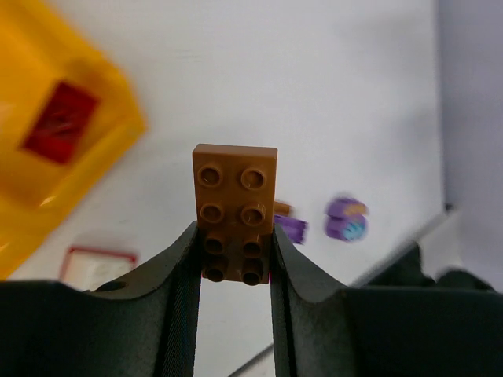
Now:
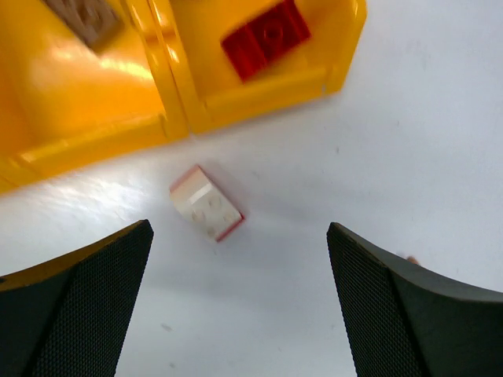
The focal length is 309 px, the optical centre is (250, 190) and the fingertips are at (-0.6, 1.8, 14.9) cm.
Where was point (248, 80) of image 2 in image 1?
[71, 162]
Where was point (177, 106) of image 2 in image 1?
[19, 232]
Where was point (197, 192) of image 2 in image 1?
[88, 272]
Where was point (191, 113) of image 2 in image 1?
[36, 226]
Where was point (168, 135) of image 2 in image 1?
[27, 251]
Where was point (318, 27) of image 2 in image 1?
[100, 91]
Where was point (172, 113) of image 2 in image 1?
[18, 238]
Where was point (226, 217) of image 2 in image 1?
[120, 270]
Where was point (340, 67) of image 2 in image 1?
[133, 116]
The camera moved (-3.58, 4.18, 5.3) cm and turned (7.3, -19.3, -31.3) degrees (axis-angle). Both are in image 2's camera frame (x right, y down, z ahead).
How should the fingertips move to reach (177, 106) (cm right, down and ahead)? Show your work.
Match in image 1: (19, 232)
Lens distortion: small
Corrected for the turn = (19, 232) rotated by (-7.3, 19.3, 31.3) degrees = (149, 179)
Disparity in y = 179 − 106 = 73 px
Pixels from centre = 179 − 190 = -11 px
Depth = (focal length × move down − pixels from centre × move ahead) / disparity = (309 × 4.18 − (-11) × 5.3) / 73 = (1291.62 − (-58.3)) / 73 = 1349.92 / 73 = 18.5 cm
Right of the camera = (x − centre x) × depth / focal length = (177 − 250) × 18.5 / 309 = -4.4 cm
Down from the camera = (y − centre y) × depth / focal length = (106 − 190) × 18.5 / 309 = -5.0 cm
From the fingertips = (right, down, depth) − fingertips = (-4.4, -5.0, 18.5) − (-0.6, 1.8, 14.9) = (-3.8, -6.8, 3.6) cm
If I closed now, would that point be between the fingertips? no
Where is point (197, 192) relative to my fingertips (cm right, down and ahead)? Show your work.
Match in image 1: (88, 272)
Lens distortion: small
Corrected for the turn = (88, 272) rotated by (-7.3, 19.3, 31.3) degrees = (172, 239)
Disparity in y = 239 − 192 = 47 px
Pixels from centre = 239 − 190 = 49 px
Depth = (focal length × move down − pixels from centre × move ahead) / disparity = (309 × 4.18 − 49 × 5.3) / 47 = (1291.62 − 259.7) / 47 = 1031.92 / 47 = 22.0 cm
Right of the camera = (x − centre x) × depth / focal length = (197 − 250) × 22.0 / 309 = -3.8 cm
Down from the camera = (y − centre y) × depth / focal length = (192 − 190) × 22.0 / 309 = 0.1 cm
From the fingertips = (right, down, depth) − fingertips = (-3.8, 0.1, 22.0) − (-0.6, 1.8, 14.9) = (-3.2, -1.7, 7.1) cm
If I closed now, would that point be between the fingertips? no
